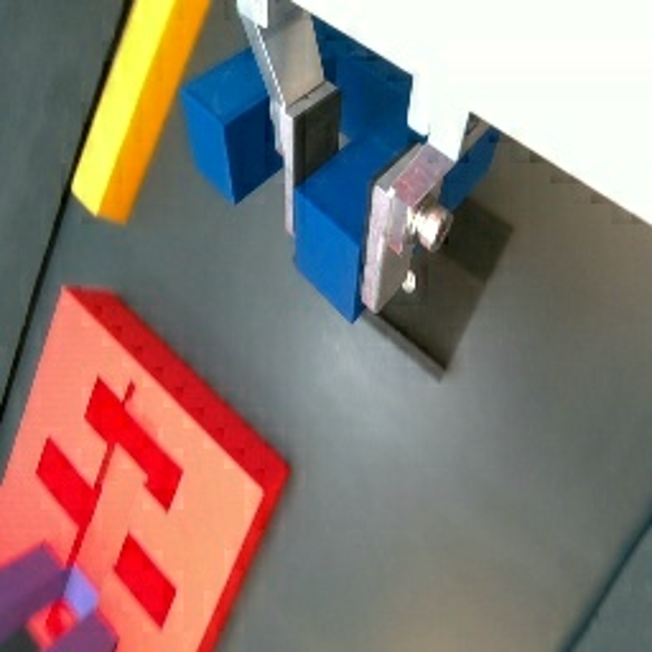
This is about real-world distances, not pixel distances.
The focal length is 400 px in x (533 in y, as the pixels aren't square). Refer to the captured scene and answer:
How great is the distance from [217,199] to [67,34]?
19.1cm

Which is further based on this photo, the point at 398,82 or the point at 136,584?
the point at 136,584

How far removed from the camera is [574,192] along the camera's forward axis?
0.272 meters

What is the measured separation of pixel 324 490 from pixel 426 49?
295 mm

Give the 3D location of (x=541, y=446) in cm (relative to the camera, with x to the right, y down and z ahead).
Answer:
(15.8, 6.3, 28.0)

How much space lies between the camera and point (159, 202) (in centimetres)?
38.3

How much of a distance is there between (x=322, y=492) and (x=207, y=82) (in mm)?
248

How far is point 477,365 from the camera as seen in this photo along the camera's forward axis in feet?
0.962

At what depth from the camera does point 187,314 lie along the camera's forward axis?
374mm

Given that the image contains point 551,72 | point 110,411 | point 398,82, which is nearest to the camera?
point 551,72

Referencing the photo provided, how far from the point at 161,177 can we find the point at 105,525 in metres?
0.246

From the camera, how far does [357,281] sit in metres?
0.142

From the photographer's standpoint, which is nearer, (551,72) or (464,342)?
(551,72)

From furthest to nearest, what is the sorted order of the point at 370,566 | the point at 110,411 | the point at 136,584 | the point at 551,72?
the point at 110,411
the point at 136,584
the point at 370,566
the point at 551,72

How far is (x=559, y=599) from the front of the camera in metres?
0.278

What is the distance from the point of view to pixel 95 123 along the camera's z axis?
14.14 inches

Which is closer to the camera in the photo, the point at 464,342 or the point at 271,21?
the point at 271,21

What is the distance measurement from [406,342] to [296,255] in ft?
0.399

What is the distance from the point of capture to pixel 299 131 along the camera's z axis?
0.138m

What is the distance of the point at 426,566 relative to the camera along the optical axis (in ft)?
1.008

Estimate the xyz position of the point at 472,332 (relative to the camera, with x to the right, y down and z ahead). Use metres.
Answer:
(0.114, 0.002, 0.294)

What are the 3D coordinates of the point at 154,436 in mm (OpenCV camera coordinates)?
(-155, 76, 375)

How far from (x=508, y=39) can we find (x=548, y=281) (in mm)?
252
